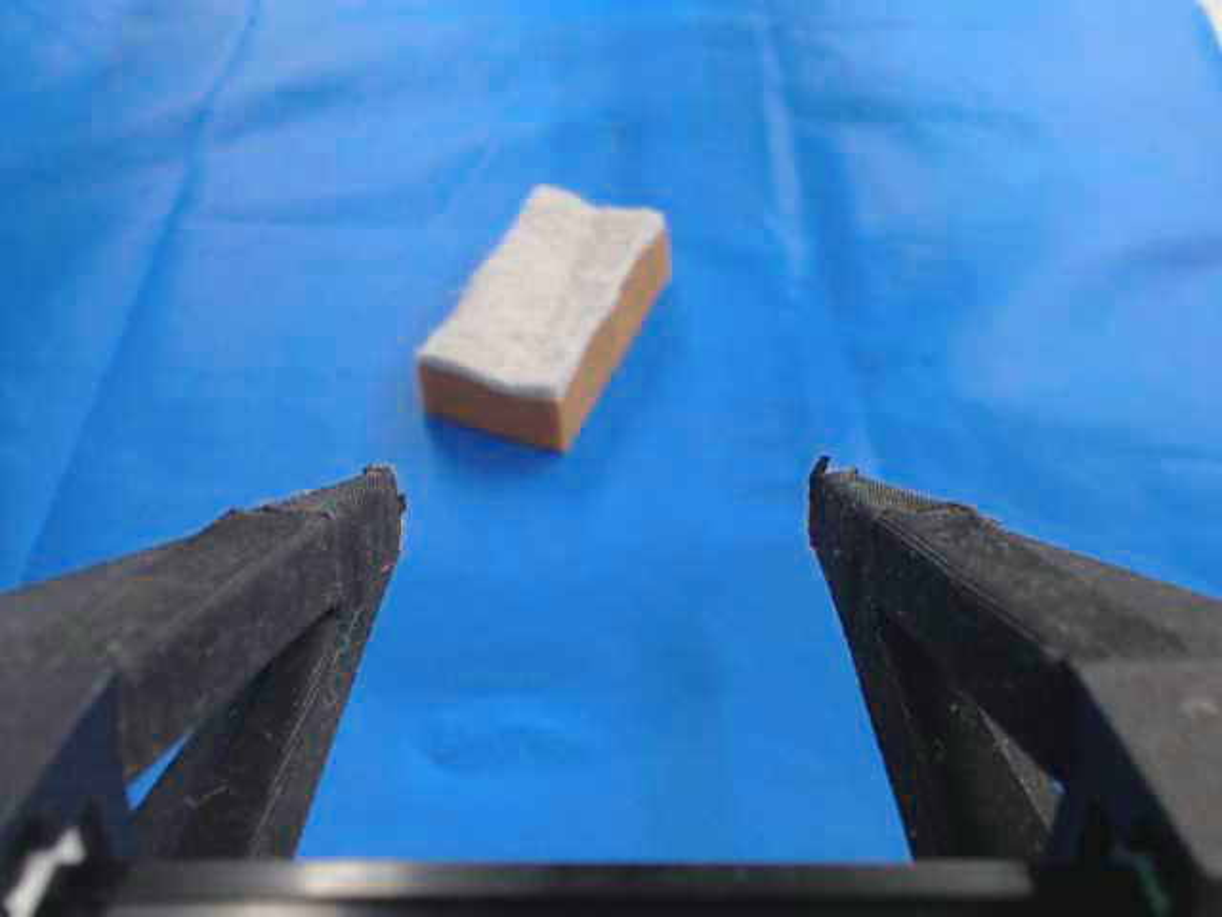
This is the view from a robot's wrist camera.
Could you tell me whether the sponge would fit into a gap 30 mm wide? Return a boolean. false
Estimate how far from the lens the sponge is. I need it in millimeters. 430 mm
